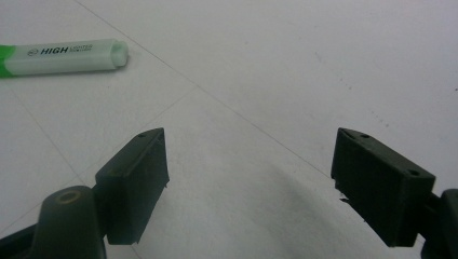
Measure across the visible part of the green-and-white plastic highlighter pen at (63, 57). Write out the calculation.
True size ≈ 2.2 cm
Edge pixels: (63, 43), (64, 73)
Size in pixels = √((64 − 63)² + (73 − 43)²) = 30 px
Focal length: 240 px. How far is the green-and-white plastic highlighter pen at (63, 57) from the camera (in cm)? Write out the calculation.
Distance from the camera = focal length × true size ÷ size in pixels = 240 × 2.2 ÷ 30 = 17.6 cm
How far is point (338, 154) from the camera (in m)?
0.090
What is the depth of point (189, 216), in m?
0.119
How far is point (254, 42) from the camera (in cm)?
19.6
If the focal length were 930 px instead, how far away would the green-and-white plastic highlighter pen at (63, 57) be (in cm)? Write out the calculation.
Distance from the camera = focal length × true size ÷ size in pixels = 930 × 2.2 ÷ 30 = 68.2 cm
